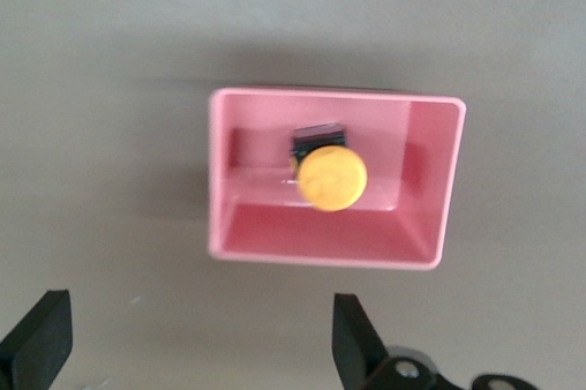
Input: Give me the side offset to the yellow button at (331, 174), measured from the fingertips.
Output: right 6.7 cm
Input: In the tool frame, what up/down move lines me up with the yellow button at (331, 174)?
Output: up 3.0 cm
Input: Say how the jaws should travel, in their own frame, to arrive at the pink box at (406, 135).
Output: right 13.8 cm / up 4.5 cm / forward 17.0 cm
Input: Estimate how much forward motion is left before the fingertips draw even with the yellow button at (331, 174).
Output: 9.8 cm
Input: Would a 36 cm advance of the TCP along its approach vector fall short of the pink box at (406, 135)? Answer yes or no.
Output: no
